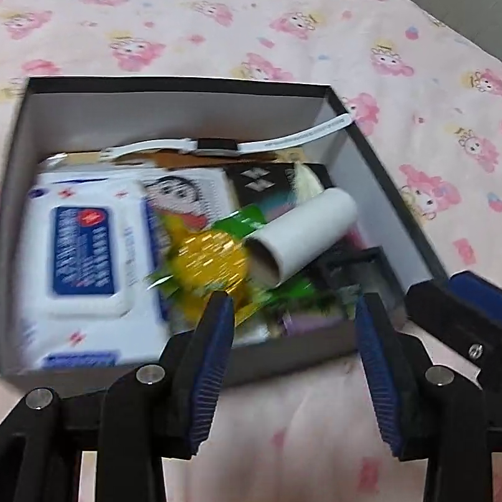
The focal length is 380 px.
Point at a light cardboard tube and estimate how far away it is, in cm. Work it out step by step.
Position in the image: (300, 235)
Edges: (287, 212), (316, 259)
Apparent size = sqrt((316 - 287)^2 + (259 - 212)^2) = 55 px
Actual size ≈ 4.1 cm
Depth = focal length * actual size / apparent size = 380 * 4.1 / 55 = 28.3 cm
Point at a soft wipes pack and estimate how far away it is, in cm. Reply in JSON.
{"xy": [88, 260], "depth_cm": 21.9}
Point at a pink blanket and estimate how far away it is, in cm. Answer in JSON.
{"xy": [169, 5], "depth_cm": 59.1}
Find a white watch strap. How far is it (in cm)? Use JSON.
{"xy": [232, 145], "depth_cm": 35.9}
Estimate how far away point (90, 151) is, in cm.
33.5
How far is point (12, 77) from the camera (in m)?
0.363
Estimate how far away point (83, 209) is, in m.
0.247
